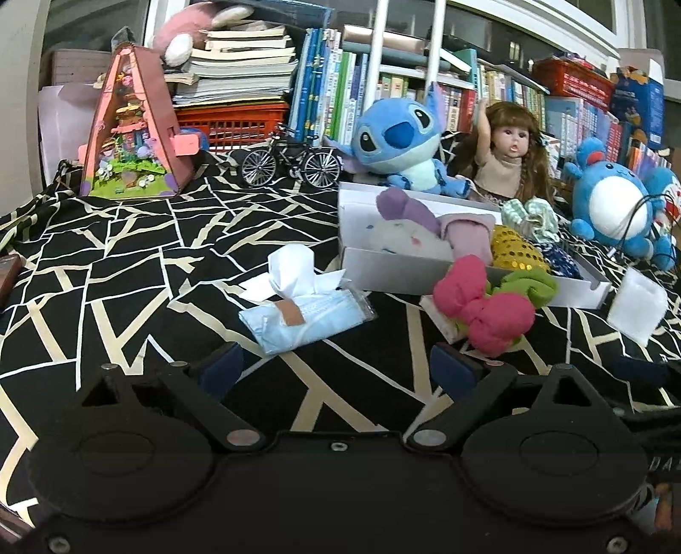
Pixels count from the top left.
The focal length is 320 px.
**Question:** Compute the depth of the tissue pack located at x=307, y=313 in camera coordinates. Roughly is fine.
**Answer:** ~20 centimetres

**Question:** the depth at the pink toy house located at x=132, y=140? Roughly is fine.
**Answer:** ~39 centimetres

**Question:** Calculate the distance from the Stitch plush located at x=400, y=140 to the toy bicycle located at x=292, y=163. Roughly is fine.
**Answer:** ~19 centimetres

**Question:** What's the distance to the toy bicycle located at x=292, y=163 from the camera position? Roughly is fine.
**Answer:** ~53 centimetres

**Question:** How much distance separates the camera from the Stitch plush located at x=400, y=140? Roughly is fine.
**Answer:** ~46 centimetres

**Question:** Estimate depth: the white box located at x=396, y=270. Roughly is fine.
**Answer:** ~25 centimetres

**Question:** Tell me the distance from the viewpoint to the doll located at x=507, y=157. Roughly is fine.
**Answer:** ~50 centimetres

